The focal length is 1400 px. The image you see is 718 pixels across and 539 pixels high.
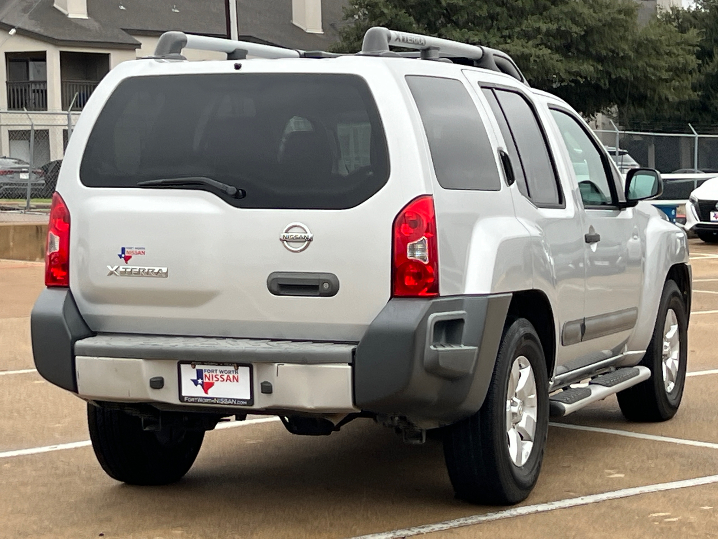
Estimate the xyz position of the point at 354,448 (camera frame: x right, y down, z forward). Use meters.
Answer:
(-0.02, 0.93, 7.29)

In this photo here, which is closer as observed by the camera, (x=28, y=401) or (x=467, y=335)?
(x=467, y=335)

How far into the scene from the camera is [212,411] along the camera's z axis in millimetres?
5547

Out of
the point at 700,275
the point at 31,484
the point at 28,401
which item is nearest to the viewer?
the point at 31,484

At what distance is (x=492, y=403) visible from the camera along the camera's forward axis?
5.61 metres

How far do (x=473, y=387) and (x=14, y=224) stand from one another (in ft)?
52.8

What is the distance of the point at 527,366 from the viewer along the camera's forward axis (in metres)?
6.04

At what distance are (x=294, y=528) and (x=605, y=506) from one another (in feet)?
4.41

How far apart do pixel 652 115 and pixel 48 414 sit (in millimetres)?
50681

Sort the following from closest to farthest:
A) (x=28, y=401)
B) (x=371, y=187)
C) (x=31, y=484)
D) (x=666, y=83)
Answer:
1. (x=371, y=187)
2. (x=31, y=484)
3. (x=28, y=401)
4. (x=666, y=83)

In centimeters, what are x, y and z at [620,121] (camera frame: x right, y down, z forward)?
(1086, -612, 5797)

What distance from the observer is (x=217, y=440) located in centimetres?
749

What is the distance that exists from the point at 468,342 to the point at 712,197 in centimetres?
1879

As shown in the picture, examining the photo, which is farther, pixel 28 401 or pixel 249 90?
pixel 28 401

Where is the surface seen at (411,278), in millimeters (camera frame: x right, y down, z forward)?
(198, 33, 5289)

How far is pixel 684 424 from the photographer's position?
25.8ft

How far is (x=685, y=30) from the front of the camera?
5931cm

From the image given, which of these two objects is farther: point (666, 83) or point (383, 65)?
point (666, 83)

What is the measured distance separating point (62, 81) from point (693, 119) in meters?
25.5

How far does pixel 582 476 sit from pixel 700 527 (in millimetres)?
1044

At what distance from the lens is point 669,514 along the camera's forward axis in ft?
18.8

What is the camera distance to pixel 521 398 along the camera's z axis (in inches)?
236

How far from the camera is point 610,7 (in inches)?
2023
